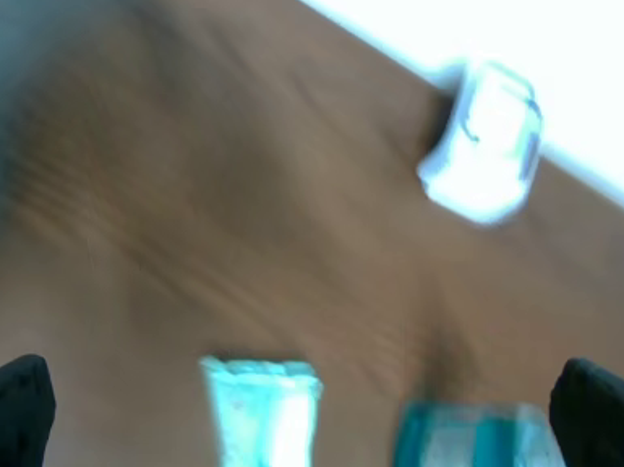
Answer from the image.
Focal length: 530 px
- sideways alignment to the green packet: left: 1.0in
- axial distance tip to the green packet: 8.9in
- the green packet vertical misalignment, end effector frame: down: 9.4in
